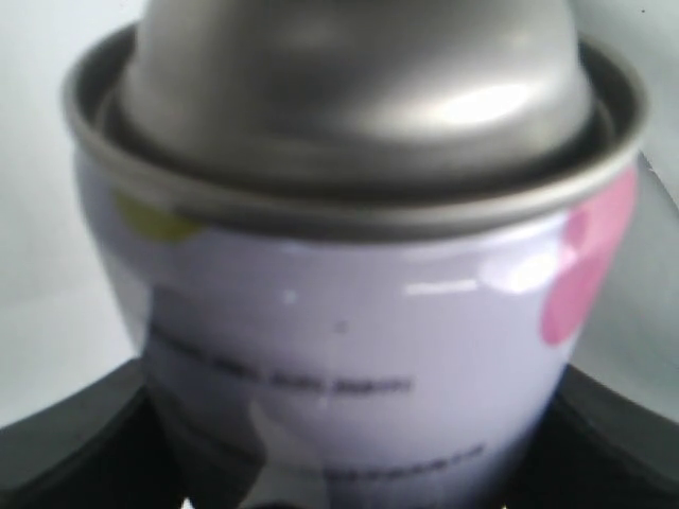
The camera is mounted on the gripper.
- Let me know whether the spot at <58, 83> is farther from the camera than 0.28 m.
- no
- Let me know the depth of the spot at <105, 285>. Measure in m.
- 0.211 m
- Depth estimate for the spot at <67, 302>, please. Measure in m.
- 0.200 m
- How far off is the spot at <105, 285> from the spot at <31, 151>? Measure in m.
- 0.057 m
